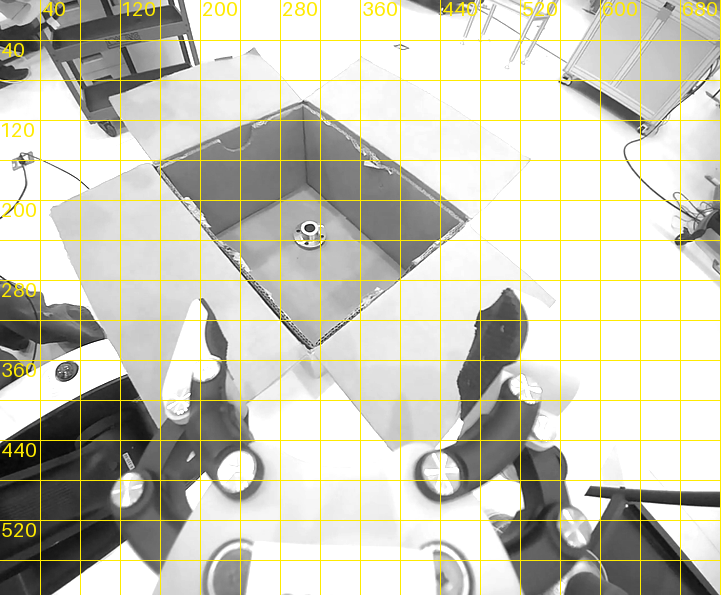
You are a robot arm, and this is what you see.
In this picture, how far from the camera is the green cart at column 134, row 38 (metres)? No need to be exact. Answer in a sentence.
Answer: I'd estimate 1.1 metres.
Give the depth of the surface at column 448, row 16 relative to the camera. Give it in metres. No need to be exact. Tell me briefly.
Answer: About 2.9 metres from the camera.
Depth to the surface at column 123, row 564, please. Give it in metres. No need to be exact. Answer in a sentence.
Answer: The surface at column 123, row 564 sits about 0.4 metres away.
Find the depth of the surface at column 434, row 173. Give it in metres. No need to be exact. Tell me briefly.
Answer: Depth: 0.3 metres.
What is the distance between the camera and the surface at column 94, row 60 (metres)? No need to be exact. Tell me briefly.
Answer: About 1.4 metres.
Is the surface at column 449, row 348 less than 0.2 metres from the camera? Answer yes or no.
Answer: No
